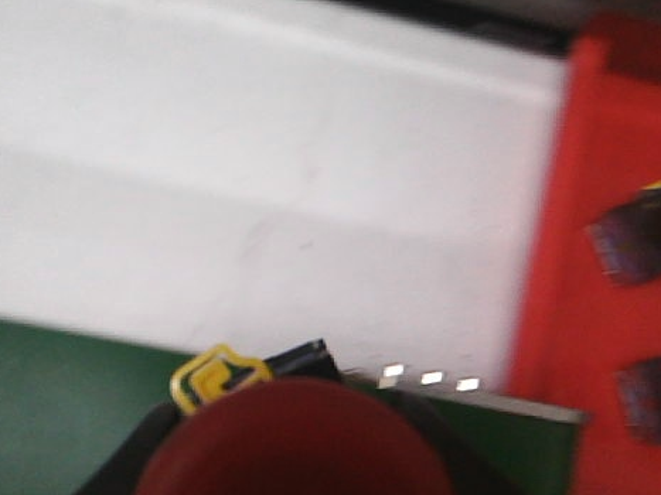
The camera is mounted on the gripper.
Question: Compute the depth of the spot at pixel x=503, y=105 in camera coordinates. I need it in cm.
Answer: 34.6 centimeters

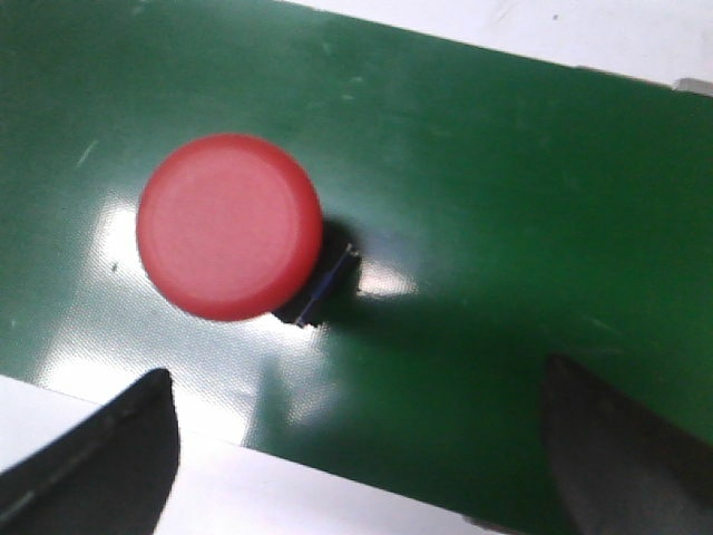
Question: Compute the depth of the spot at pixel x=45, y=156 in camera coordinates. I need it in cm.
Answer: 19.2 centimeters

